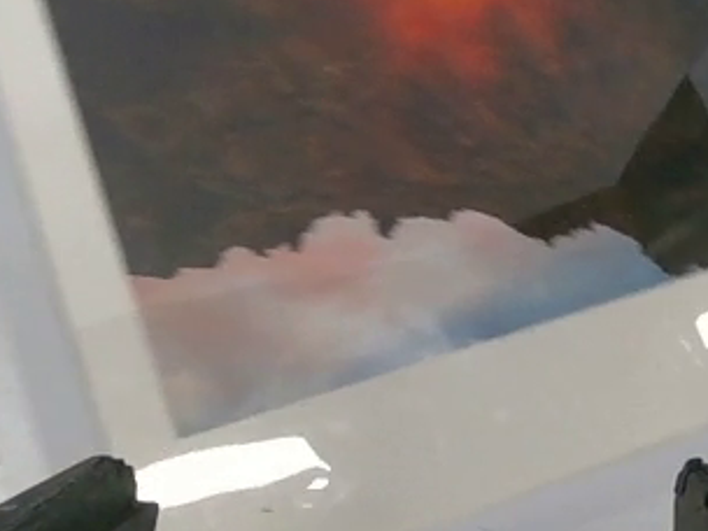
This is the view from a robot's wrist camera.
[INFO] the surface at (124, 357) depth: 29.3 cm
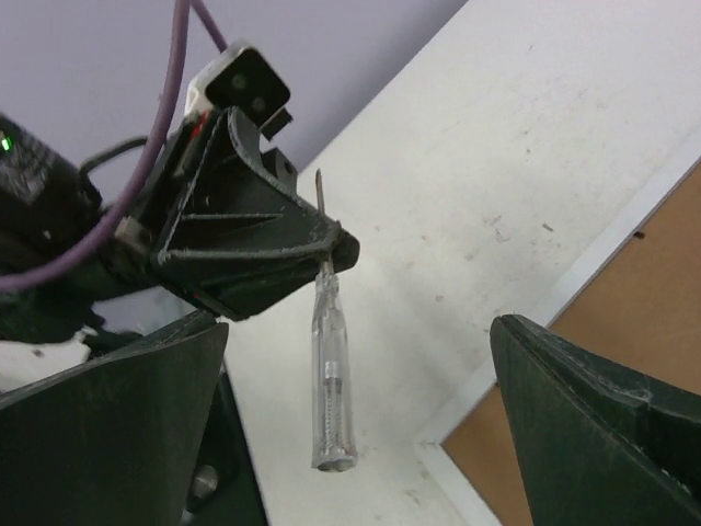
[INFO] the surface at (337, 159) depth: 66.6 cm
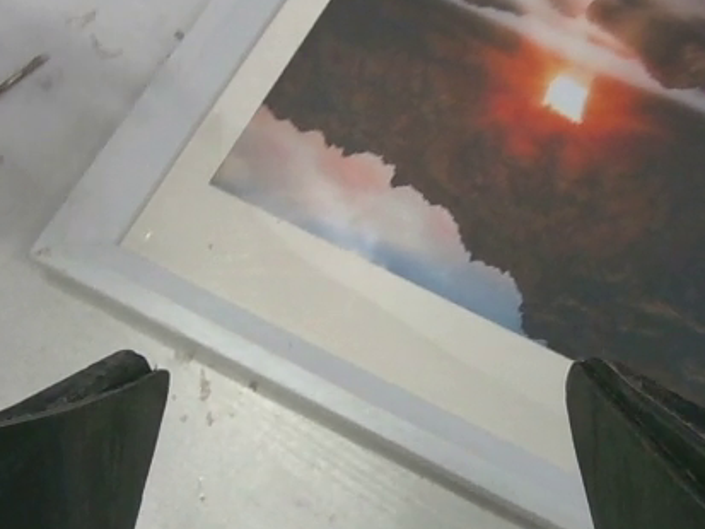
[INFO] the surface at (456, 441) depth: 31.3 cm
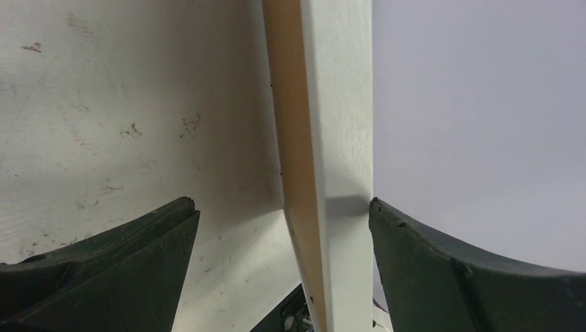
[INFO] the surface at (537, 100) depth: 60.3 cm
